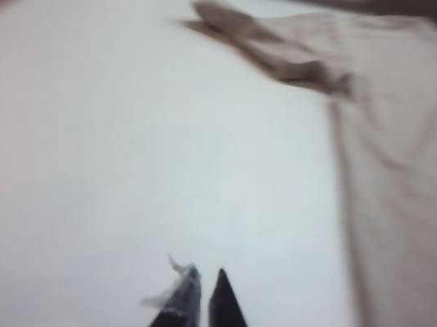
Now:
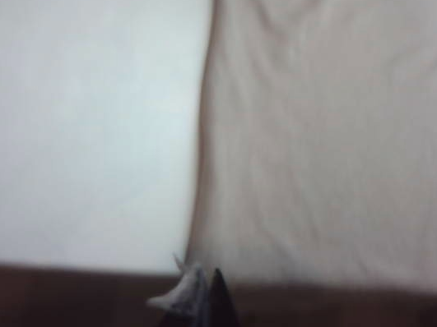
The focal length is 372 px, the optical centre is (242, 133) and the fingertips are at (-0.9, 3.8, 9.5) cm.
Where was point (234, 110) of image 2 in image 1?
[380, 243]
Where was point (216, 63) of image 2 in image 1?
[355, 207]
